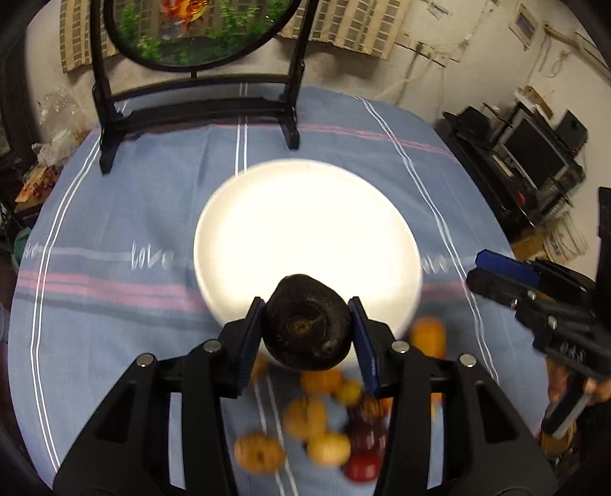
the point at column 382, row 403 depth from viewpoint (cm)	17
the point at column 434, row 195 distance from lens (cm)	38
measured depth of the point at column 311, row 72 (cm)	85
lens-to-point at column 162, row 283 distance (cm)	21
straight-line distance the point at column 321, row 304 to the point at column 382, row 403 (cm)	15
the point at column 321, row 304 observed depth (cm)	10
